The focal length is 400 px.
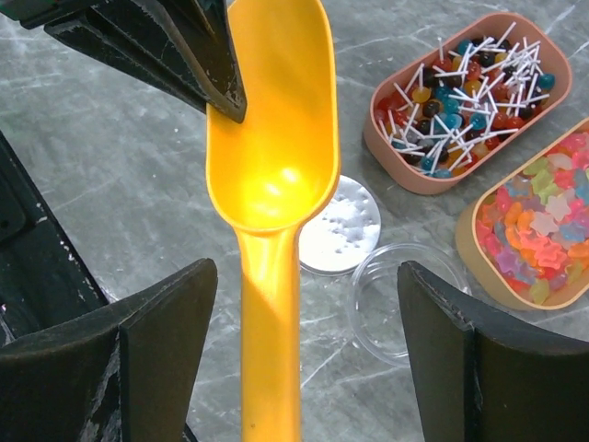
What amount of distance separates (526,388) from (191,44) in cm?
16.1

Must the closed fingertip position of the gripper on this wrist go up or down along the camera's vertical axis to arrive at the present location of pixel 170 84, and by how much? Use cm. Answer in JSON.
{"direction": "up", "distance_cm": 7.6}

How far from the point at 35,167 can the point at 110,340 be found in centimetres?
32.1

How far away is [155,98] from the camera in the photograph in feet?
1.18

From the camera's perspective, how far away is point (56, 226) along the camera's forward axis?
330 millimetres

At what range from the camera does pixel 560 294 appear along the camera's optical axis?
29.2cm

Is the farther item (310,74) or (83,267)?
(83,267)

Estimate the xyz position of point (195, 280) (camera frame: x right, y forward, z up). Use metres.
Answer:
(-0.031, 0.131, -0.019)

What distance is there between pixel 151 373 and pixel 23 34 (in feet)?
1.31

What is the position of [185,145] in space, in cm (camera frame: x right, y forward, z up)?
(-9.3, 34.9, 6.5)

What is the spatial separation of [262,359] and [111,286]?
8.13 inches

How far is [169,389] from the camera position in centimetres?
10.9

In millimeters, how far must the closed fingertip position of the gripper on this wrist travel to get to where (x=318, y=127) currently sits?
76

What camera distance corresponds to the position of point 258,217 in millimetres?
177

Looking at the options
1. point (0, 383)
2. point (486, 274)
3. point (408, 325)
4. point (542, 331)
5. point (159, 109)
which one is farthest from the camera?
point (159, 109)

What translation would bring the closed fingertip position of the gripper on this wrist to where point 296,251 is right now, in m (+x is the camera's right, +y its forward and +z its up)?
(-0.004, 0.015, 0.005)

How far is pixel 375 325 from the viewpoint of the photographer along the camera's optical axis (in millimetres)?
314

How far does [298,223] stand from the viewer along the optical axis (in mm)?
163

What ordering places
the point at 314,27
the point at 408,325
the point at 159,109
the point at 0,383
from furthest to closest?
the point at 159,109 → the point at 314,27 → the point at 408,325 → the point at 0,383

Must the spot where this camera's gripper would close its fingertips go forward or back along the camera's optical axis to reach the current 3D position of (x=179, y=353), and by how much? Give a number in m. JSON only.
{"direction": "back", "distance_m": 0.034}

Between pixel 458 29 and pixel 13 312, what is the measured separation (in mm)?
462

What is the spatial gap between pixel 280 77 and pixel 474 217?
0.607 ft

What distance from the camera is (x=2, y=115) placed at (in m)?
0.35

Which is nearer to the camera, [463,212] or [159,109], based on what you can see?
[463,212]

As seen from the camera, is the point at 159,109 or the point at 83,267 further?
the point at 159,109

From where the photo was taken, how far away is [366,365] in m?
0.31

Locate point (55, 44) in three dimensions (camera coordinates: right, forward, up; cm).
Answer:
(-21.4, 37.1, 15.8)
